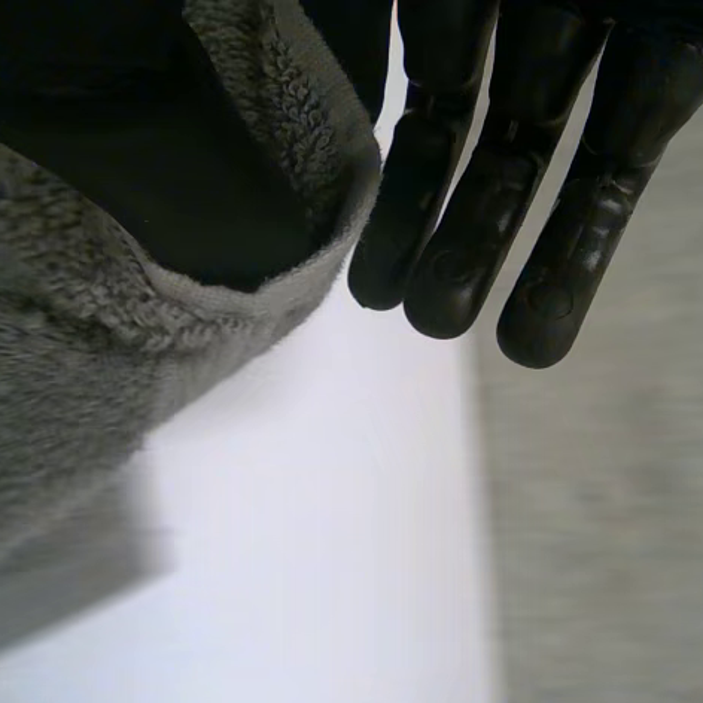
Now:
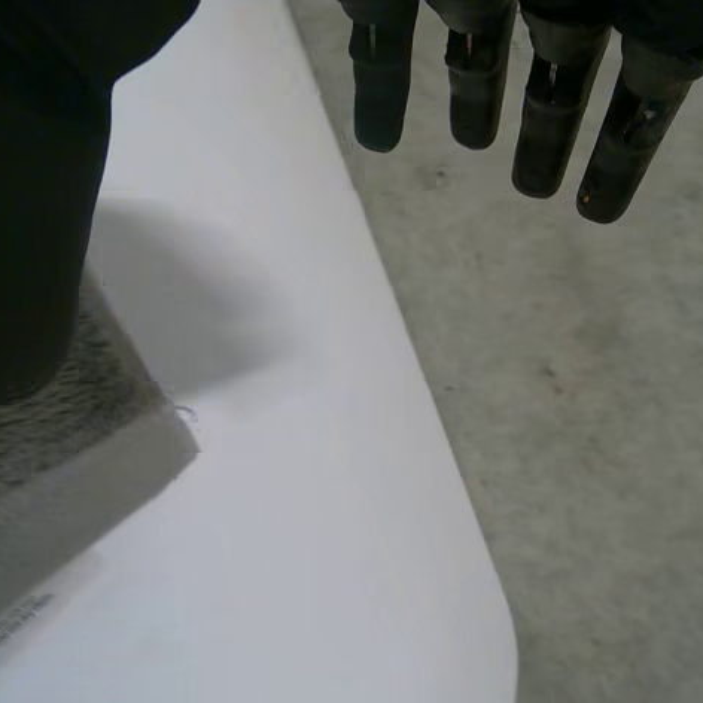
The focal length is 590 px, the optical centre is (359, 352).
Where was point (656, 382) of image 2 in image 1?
[699, 538]
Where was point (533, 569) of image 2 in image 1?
[532, 678]
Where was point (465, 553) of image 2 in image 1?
[469, 642]
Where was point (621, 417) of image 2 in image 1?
[656, 561]
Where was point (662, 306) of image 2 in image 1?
out of view
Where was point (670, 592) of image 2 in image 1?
out of view
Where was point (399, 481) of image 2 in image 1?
[423, 561]
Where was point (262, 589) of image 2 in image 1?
[277, 632]
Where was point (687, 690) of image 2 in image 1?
out of view
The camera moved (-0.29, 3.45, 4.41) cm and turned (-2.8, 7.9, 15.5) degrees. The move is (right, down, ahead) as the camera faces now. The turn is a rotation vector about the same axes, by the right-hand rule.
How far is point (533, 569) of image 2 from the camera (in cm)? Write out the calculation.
Same point in image 1: (532, 678)
Lens distortion: small
With the camera's turn undone = (532, 678) rotated by (2.8, -7.9, -15.5) degrees = (516, 587)
Disparity in y = 587 - 569 = 18 px
Pixels from centre = 587 - 352 = 235 px
Depth = (focal length * move down - pixels from centre * move ahead) / disparity = (590 * 3.45 - 235 * 4.41) / 18 = (2035.5 - 1036.35) / 18 = 999.15 / 18 = 55.5 cm
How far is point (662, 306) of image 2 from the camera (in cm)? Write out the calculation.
Same point in image 1: out of view, so can't triangulate
Depth: about 48.4 cm
